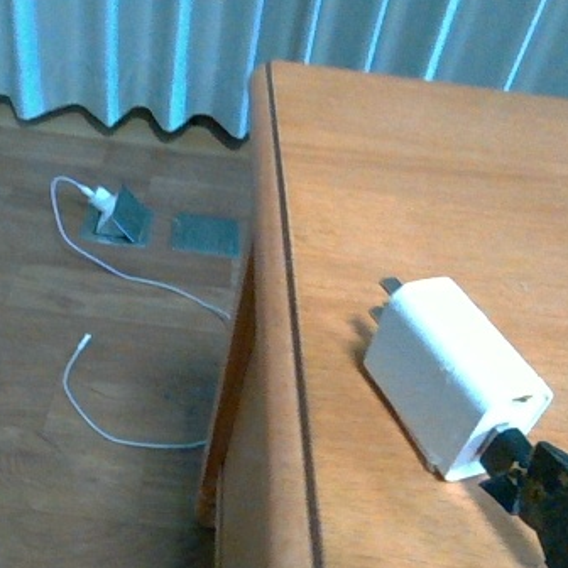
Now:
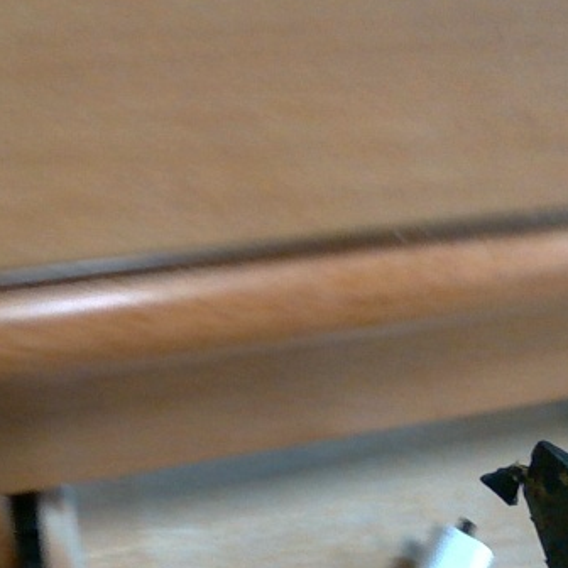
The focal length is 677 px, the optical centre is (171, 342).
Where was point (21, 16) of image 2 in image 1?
hidden
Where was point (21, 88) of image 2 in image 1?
hidden
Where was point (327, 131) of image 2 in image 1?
out of view
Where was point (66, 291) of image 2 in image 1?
out of view
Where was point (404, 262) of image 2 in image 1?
out of view
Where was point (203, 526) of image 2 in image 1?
out of view
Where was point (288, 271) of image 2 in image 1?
out of view
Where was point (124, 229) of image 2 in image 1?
out of view
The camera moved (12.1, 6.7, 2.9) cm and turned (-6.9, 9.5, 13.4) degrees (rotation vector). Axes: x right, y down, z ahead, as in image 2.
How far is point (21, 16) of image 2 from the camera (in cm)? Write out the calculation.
Same point in image 1: hidden, so can't triangulate
Depth by eye: about 20.5 cm
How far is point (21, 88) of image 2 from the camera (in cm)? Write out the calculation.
Same point in image 1: hidden, so can't triangulate
Depth by eye: about 17.8 cm
